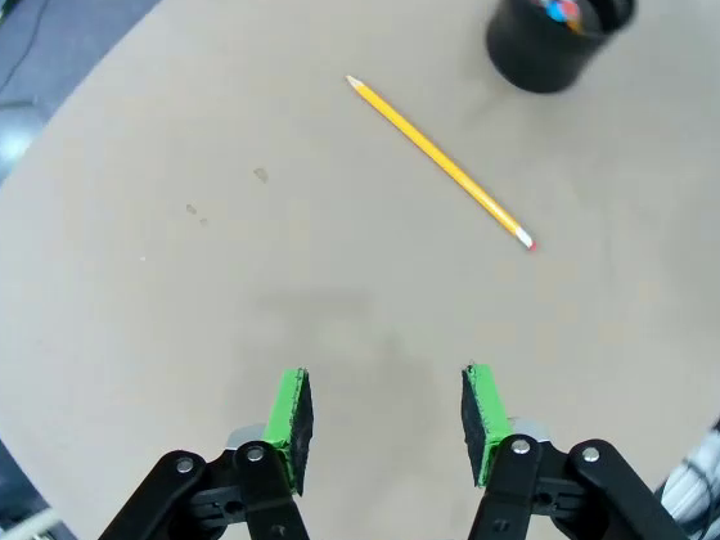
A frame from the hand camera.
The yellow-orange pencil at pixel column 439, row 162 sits 12.4 inches from the camera.
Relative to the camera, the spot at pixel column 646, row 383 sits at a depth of 12.1 inches.
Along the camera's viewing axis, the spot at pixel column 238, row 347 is 12.9 inches out.
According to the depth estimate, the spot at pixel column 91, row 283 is 13.2 inches from the camera.
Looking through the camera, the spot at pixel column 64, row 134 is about 13.3 inches away.
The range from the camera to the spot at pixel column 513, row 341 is 12.4 inches.
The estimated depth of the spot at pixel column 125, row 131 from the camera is 13.1 inches.
